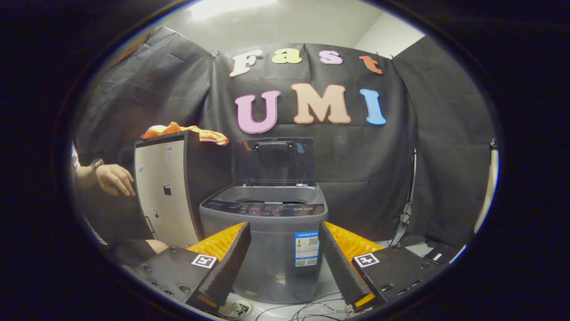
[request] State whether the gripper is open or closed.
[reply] Open
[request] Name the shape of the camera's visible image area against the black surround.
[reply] Roughly oval
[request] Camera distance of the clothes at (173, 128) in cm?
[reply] About 33.2 centimeters
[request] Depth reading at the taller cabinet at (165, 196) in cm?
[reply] About 33.4 centimeters
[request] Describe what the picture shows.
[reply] A fisheye view shows a dark top-loading washing machine with its lid raised between two gripper fingers, with colourful letters on a black curtain behind it and a person's hand near a cabinet on the left.
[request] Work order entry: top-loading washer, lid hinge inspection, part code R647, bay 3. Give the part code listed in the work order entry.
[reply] The part code listed is R647.
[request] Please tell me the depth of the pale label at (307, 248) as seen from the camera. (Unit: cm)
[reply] About 30.2 centimeters
